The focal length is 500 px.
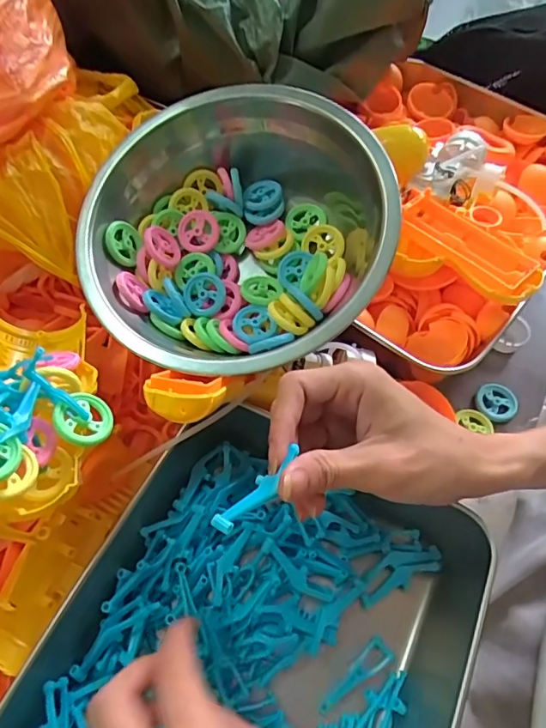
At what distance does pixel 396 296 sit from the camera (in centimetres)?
37.1

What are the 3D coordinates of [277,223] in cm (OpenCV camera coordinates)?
(0.3, -9.9, 35.0)

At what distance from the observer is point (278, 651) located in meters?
0.285

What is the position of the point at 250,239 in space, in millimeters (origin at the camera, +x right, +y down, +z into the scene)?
(-16, -89, 355)

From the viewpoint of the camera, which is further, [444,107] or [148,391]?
[444,107]

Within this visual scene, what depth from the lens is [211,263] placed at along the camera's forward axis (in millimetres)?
348

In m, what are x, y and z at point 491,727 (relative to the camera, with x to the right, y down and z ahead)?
(0.152, 0.252, 0.344)

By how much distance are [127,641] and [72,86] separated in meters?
0.361

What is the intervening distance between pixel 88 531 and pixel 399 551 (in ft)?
0.636

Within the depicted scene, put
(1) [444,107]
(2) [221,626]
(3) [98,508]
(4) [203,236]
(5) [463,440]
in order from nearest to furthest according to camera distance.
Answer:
(5) [463,440] < (2) [221,626] < (3) [98,508] < (4) [203,236] < (1) [444,107]

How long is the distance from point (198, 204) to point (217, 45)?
0.127m

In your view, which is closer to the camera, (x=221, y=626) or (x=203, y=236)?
(x=221, y=626)

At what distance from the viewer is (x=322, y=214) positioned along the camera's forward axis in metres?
0.353

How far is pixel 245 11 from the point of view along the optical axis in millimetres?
376

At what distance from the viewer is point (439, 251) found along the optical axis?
0.350 meters

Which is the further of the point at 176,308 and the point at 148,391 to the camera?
the point at 176,308

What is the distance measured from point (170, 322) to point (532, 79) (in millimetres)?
394

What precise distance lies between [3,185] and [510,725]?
49.1 cm

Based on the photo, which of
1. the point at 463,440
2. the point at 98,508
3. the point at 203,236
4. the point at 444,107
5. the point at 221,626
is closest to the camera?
the point at 463,440

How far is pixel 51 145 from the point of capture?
329 millimetres

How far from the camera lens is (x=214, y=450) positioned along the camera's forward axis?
0.333 m

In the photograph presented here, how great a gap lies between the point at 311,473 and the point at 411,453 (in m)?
0.050

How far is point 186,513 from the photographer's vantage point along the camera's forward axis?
0.303 metres
